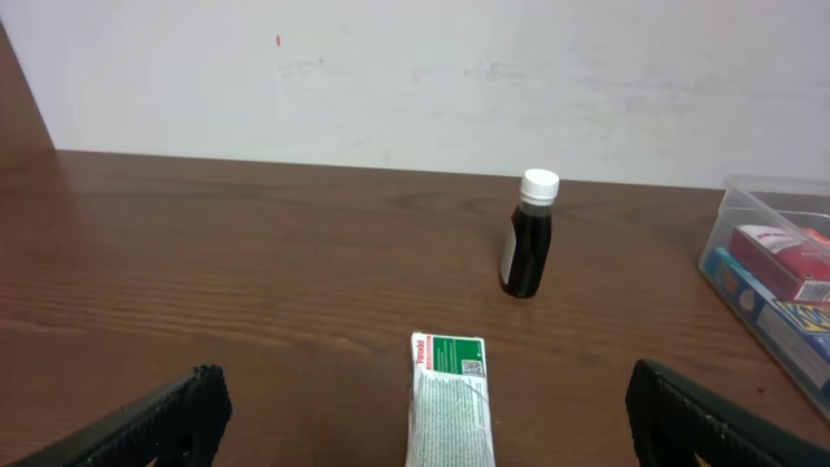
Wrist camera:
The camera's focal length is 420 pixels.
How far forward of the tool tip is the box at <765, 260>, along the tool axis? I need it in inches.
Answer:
9.7 in
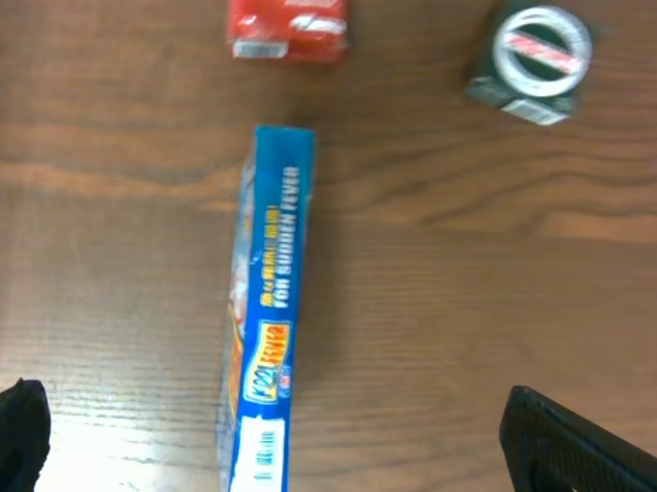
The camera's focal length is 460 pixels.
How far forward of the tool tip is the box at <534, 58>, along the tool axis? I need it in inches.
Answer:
9.3 in
